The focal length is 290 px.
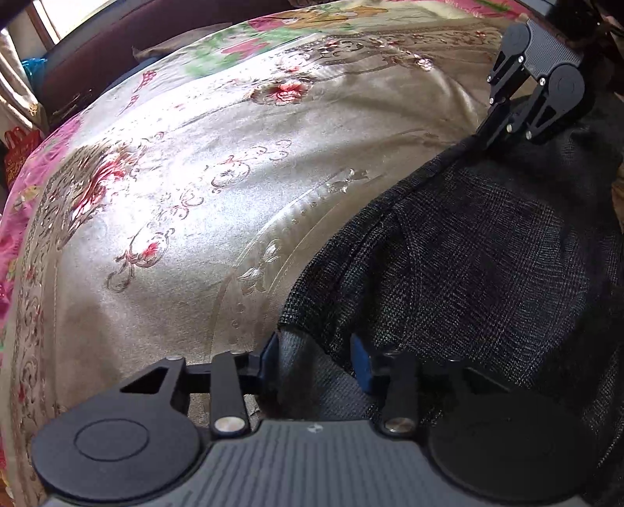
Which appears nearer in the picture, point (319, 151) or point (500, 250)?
point (500, 250)

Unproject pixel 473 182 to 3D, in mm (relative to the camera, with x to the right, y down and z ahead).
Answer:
(127, -68, 201)

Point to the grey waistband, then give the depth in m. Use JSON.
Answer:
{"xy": [300, 351], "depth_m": 0.146}

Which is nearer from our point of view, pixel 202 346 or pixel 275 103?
pixel 202 346

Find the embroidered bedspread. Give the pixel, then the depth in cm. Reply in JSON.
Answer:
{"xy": [195, 215], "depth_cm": 22.4}

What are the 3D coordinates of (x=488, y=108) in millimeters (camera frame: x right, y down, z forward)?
(203, -185, 256)

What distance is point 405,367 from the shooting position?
91 millimetres

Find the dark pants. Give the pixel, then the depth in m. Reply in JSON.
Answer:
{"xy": [488, 273], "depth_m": 0.162}

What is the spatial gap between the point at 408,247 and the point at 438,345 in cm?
6.5

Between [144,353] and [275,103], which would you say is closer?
[144,353]

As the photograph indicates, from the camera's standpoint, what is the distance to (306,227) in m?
0.204

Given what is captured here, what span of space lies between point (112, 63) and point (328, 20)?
1.408 meters

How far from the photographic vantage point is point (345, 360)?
0.480 feet

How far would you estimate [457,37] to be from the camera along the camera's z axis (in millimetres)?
385

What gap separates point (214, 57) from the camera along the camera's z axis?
489 mm

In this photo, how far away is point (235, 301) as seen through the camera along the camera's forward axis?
0.178 meters

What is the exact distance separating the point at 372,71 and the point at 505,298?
331mm

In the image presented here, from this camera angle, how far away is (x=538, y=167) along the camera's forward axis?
0.635ft

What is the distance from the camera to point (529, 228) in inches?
6.66

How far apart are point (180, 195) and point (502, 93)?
10.99 inches
